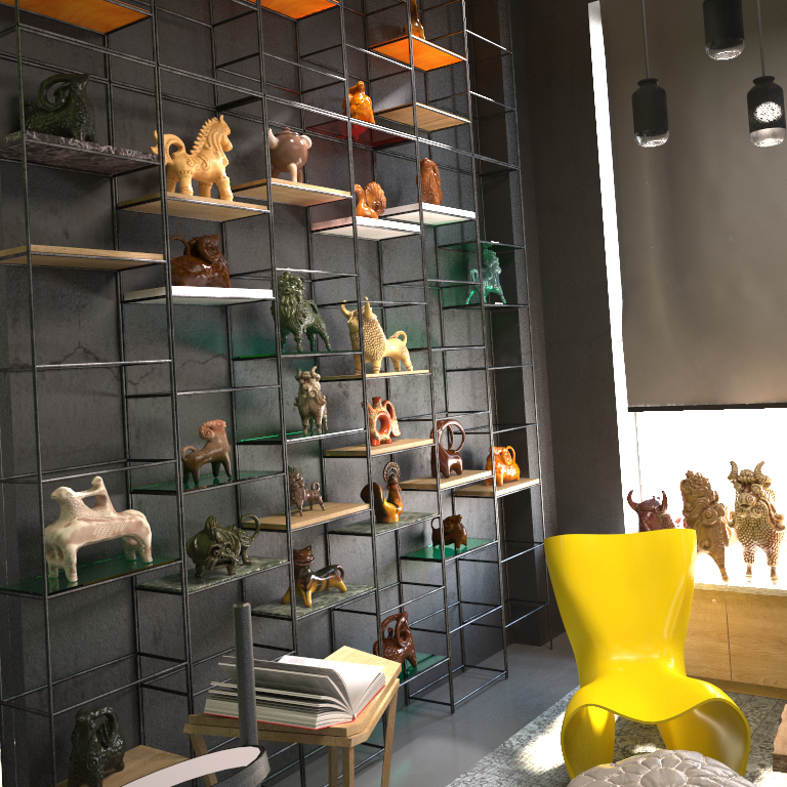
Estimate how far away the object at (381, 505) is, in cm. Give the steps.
Edge pixels: (389, 462), (394, 522)
True span ≈ 27.7 cm
Apparent span = √((394 − 389)² + (522 − 462)²) = 60 px
Focal length ≈ 910 px
Depth = focal length × true span ÷ apparent span = 910 × 27.7 ÷ 60 = 420.1 cm
